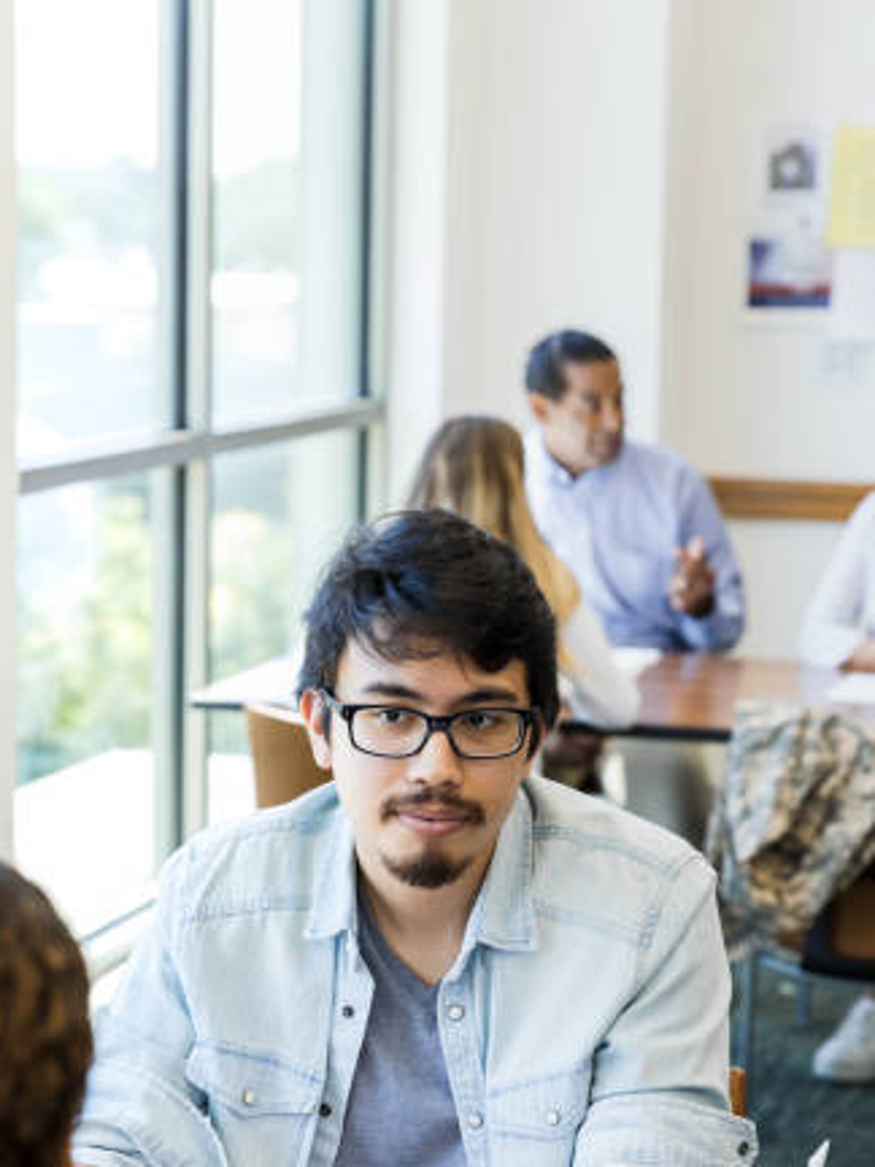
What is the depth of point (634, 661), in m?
4.758
